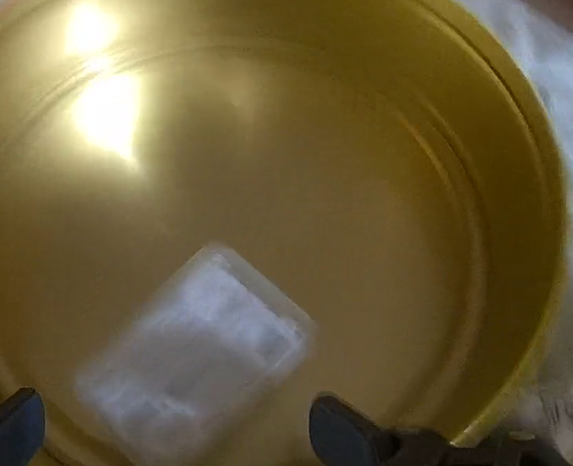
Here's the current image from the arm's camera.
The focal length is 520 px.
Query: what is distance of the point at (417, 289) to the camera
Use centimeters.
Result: Looks like 22.6 centimeters.
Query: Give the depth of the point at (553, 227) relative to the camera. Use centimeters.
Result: Close to 18.4 centimeters.
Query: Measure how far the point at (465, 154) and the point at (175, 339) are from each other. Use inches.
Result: Estimated: 6.2 inches.
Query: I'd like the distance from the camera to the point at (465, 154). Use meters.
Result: Estimated at 0.233 meters.
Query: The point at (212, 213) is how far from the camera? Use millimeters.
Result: Roughly 246 millimeters.
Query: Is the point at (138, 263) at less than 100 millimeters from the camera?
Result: no
